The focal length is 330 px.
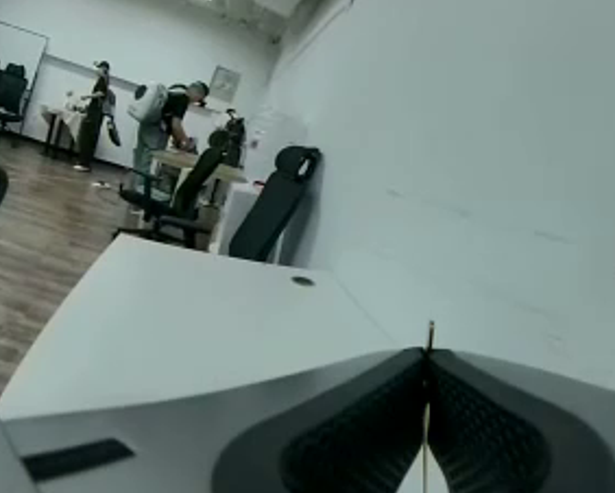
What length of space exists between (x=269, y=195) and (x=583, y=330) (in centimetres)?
147.6

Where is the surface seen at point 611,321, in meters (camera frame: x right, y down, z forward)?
(0.336, 0.106, 0.274)

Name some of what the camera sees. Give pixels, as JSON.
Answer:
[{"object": "thin yellowish spoon", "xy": [426, 454]}]

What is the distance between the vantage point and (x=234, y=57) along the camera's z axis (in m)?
5.452

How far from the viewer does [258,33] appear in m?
5.396

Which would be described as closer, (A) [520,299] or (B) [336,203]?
(A) [520,299]

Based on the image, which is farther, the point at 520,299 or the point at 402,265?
the point at 402,265

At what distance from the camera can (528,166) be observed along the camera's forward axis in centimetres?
41.7

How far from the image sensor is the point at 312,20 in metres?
2.973

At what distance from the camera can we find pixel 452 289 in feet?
1.820

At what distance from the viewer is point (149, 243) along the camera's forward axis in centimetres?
93.0

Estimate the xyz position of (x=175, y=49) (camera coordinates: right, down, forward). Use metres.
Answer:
(-2.424, -3.138, 5.206)

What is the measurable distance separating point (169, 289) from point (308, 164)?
1031 mm

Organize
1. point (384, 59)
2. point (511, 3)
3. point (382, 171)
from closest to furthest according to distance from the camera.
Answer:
point (511, 3) → point (382, 171) → point (384, 59)

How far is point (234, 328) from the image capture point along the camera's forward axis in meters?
0.630

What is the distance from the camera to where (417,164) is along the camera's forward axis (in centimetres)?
72.9

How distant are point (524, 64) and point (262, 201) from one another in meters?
1.380

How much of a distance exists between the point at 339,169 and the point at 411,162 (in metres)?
0.494
